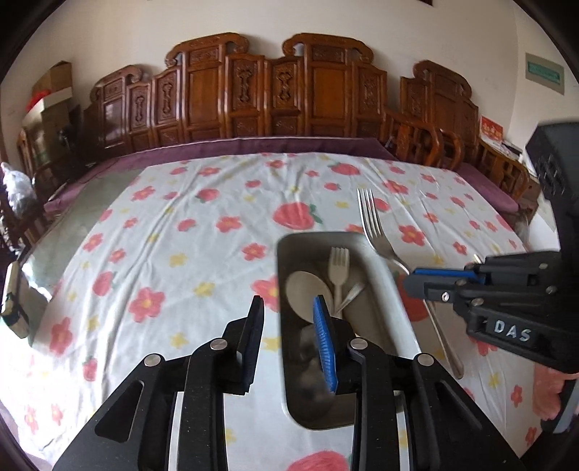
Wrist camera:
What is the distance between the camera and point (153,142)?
109.0 cm

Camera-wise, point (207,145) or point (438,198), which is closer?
point (438,198)

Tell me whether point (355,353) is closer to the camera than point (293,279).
yep

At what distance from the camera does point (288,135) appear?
110.8 cm

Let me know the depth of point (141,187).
47.5 cm

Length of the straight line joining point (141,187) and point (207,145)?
64.5 cm

